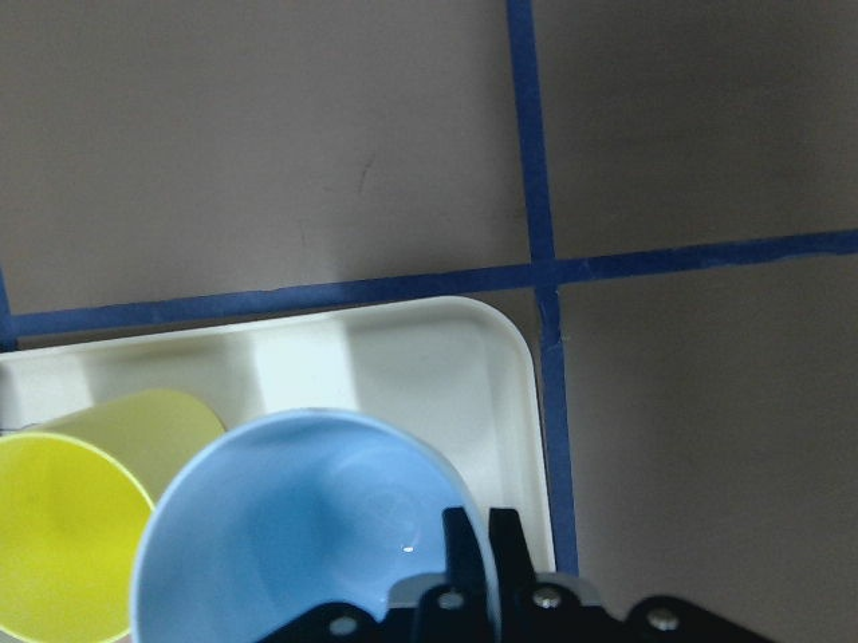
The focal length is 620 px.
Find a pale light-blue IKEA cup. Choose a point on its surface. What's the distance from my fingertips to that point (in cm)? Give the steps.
Where the fingertips would meet: pixel (480, 546), depth ~ 16.0 cm
Pale light-blue IKEA cup: pixel (311, 508), depth ~ 20.5 cm
Forward = object depth - fingertip depth = 20.5 - 16.0 = 4.5 cm
Right of the fingertips ~ -5.2 cm
Down from the fingertips ~ 0.3 cm
Straight-line distance = sqrt(forward**2 + right**2 + down**2) = sqrt(4.5**2 + (-5.2)**2 + 0.3**2) = 6.9 cm
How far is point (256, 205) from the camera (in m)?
0.264
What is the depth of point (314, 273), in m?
0.268
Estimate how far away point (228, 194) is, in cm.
26.4
